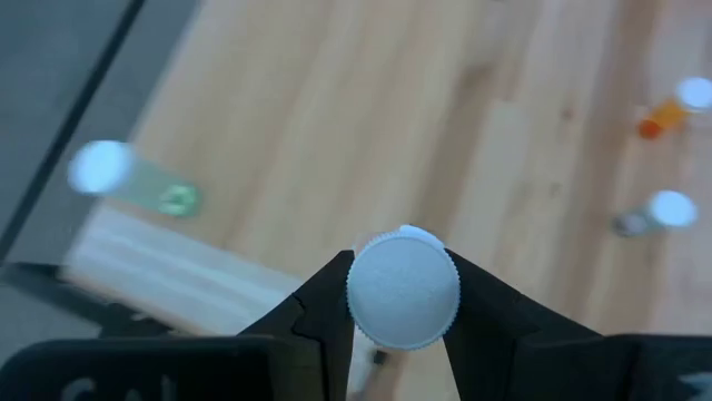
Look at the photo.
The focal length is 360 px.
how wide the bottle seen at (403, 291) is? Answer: 0.026 metres
